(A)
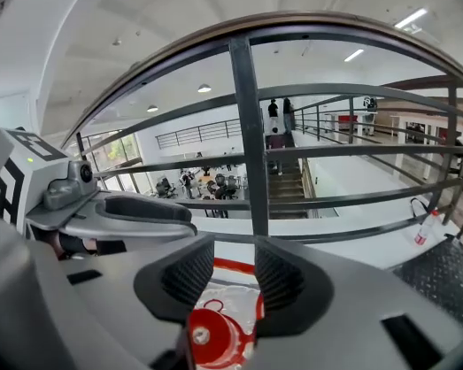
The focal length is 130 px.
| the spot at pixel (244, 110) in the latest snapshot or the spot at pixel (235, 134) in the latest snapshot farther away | The spot at pixel (235, 134) in the latest snapshot |
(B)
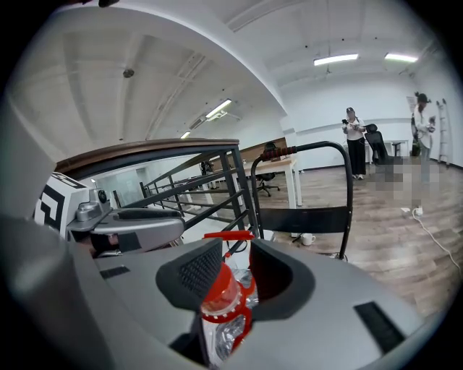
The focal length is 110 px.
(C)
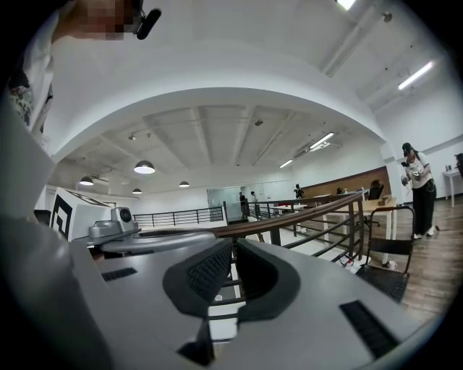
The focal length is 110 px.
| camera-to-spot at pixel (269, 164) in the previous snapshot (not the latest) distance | 92.1 centimetres |
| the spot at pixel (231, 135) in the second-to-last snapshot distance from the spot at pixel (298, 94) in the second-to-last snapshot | 333.8 centimetres |
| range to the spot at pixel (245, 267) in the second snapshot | 68.6 centimetres |
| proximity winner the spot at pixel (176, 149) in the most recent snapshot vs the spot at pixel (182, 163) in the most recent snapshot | The spot at pixel (176, 149) in the most recent snapshot |
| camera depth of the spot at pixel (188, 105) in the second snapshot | 333.6 centimetres |
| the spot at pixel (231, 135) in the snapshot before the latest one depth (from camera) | 504.7 centimetres |
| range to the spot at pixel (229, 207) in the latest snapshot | 669.1 centimetres |
